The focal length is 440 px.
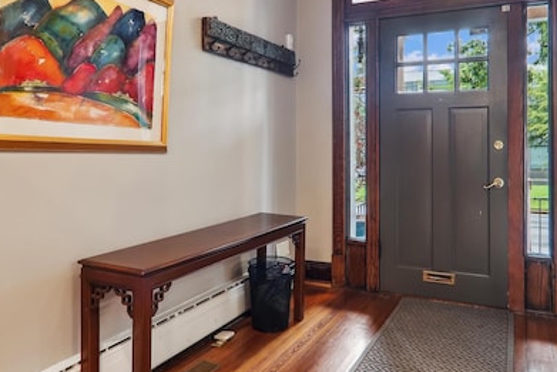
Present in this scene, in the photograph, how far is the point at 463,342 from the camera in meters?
2.74

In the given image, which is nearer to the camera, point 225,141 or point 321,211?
point 225,141

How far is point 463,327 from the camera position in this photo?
9.75 feet

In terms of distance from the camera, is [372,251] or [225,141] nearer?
[225,141]

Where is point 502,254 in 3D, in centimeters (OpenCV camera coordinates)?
(165, 50, 325)

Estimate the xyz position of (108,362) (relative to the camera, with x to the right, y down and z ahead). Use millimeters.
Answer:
(-785, 815, 2189)

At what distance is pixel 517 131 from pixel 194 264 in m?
2.47

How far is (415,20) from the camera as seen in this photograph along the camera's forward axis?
3411mm

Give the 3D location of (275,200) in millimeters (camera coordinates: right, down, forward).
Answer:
(-17, 107, 3608)

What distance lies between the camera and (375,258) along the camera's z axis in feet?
12.1

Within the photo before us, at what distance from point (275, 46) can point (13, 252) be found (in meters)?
2.31

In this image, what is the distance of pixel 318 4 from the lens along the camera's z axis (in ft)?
12.3

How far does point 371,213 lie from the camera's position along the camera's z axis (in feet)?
12.1

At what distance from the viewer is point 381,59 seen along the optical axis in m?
3.55

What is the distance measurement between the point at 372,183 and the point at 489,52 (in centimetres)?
134

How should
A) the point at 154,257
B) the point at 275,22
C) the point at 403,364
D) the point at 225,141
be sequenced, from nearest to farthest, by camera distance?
the point at 154,257
the point at 403,364
the point at 225,141
the point at 275,22

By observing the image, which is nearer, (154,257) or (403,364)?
(154,257)

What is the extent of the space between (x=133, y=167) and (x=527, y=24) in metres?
2.90

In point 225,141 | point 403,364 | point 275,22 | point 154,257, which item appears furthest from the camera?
point 275,22

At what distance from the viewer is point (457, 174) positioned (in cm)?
335

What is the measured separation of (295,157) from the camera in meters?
3.91

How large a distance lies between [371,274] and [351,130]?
3.97ft

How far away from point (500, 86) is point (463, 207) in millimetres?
942
